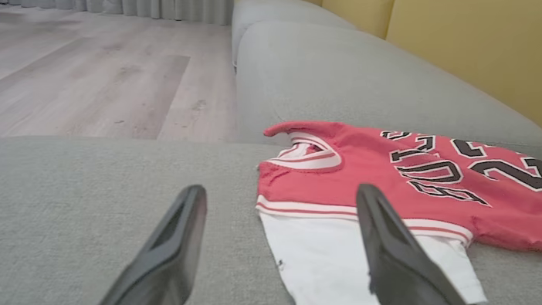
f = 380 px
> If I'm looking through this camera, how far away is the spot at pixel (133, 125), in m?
Approx. 1.329 m
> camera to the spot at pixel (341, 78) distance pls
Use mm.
Approx. 759 mm
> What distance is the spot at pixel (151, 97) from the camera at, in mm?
Approx. 1596 mm
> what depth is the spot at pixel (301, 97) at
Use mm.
Approx. 670 mm
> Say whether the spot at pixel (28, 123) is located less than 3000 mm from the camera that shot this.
Yes
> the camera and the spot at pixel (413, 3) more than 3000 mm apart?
No
